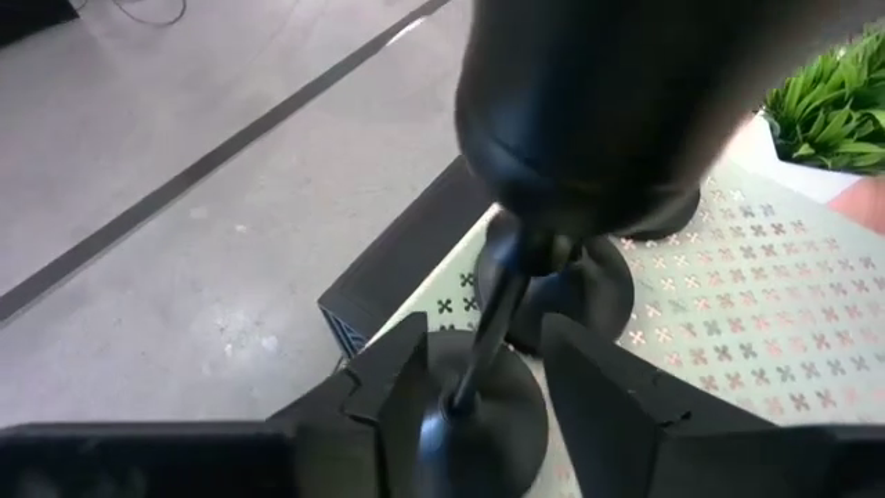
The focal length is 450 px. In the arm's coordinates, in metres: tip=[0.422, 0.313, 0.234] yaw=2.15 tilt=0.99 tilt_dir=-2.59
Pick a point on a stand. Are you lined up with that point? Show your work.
Stand: at (585, 292)
Where the gripper would land if lowered straight down: (474, 393)
Gap right in the picture ≈ 0.047 m
Gap up in the picture ≈ 0.045 m
Picture right, in the arm's axes = (cos(yaw), sin(yaw)) = (cos(2.15), sin(2.15)) = (-0.547, 0.837)
Picture up, in the arm's axes = (-sin(yaw), cos(yaw)) = (-0.837, -0.547)
Move = gap right · picture right + gap up · picture up = 0.047 · (-0.547, 0.837) + 0.045 · (-0.837, -0.547) = (-0.063, 0.015) m
Goal = tip + move = (0.422, 0.313) + (-0.063, 0.015) = (0.359, 0.328) m
Length of the move = √((-0.063)² + 0.015²) = 0.065 m
Lined up (within 0.02 m)? 0.065 ≥ 0.02, so no
